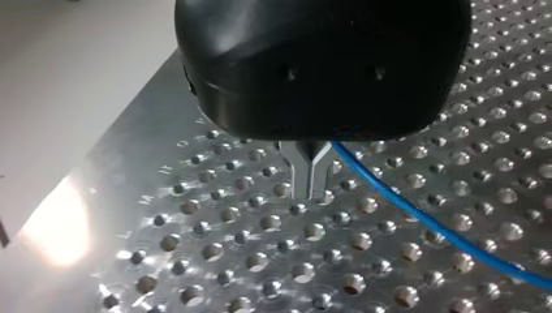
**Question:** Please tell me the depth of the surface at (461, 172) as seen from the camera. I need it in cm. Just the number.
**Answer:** 19.3

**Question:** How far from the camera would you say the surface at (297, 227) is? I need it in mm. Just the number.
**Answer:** 177

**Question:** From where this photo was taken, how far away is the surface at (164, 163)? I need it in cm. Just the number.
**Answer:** 20.9

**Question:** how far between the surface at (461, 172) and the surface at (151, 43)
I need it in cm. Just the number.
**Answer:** 24.2

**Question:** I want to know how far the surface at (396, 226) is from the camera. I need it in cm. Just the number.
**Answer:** 17.4

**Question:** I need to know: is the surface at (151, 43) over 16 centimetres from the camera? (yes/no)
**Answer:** yes

